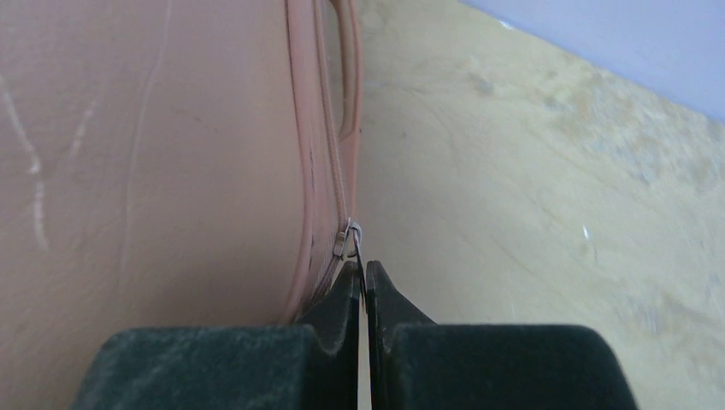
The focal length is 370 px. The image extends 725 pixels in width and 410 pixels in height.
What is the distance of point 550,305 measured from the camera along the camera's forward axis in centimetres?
24.2

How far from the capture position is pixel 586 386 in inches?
1.22

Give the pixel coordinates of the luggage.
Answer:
[155,155]

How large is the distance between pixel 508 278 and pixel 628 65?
0.203 m

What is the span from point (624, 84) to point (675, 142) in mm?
59

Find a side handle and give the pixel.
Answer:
(348, 68)

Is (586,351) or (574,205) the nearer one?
(586,351)

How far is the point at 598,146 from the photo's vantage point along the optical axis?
0.920 feet

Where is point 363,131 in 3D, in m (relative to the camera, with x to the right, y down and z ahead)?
(-0.004, -0.058, 0.274)

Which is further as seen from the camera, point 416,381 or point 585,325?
point 585,325

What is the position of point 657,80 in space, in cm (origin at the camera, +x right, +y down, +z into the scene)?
(22.9, -10.3, 29.2)

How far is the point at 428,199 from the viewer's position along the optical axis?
261 millimetres

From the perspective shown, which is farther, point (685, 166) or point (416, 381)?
point (685, 166)

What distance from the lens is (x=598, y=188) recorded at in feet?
0.884

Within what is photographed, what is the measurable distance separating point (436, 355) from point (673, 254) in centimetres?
30.5

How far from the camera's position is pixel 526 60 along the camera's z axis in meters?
0.302

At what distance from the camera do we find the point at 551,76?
29.8cm

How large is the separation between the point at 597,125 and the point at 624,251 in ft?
0.324

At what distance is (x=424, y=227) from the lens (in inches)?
10.02
